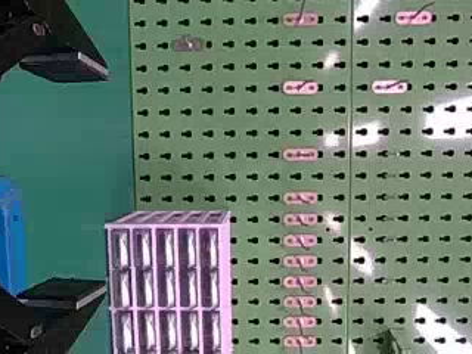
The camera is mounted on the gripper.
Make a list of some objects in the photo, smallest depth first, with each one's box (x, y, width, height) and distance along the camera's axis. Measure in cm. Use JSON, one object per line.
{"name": "pink drawer organizer", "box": [105, 211, 128, 143], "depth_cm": 59.0}
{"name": "pink pegboard hook", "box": [395, 10, 40, 17], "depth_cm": 69.5}
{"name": "pink pegboard hook", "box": [283, 12, 37, 15], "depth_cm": 70.1}
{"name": "pink pegboard hook", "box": [282, 80, 38, 16], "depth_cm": 71.1}
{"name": "pink pegboard hook", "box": [372, 80, 38, 14], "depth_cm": 71.1}
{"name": "pink pegboard hook", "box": [283, 148, 36, 14], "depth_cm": 72.6}
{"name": "pink pegboard hook", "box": [283, 192, 36, 13], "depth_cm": 73.7}
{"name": "pink pegboard hook", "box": [283, 214, 36, 13], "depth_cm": 73.7}
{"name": "pink pegboard hook", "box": [283, 235, 34, 14], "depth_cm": 74.2}
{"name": "pink pegboard hook", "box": [283, 255, 34, 13], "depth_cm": 74.9}
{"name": "pink pegboard hook", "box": [283, 296, 34, 12], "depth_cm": 75.4}
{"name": "pink pegboard hook", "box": [283, 316, 34, 13], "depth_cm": 75.8}
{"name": "pink pegboard hook", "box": [283, 276, 34, 13], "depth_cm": 76.0}

